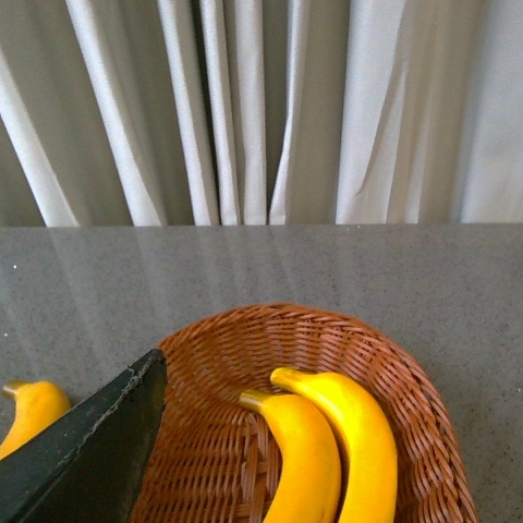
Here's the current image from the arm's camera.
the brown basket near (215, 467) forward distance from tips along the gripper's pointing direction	12 cm
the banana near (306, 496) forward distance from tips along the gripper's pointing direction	7 cm
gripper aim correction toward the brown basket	8 cm to the left; 21 cm down
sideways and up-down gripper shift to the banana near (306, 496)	1 cm to the left; 17 cm down
